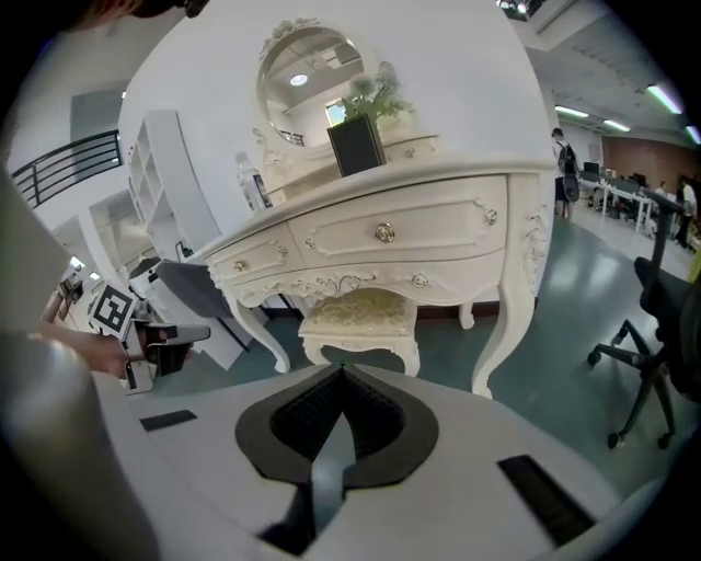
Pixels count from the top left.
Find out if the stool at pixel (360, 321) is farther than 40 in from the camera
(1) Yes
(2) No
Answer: (2) No
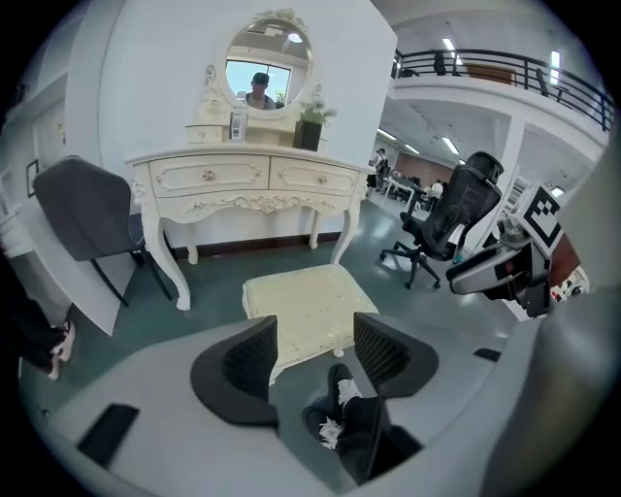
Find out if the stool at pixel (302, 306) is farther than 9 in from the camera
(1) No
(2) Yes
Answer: (2) Yes
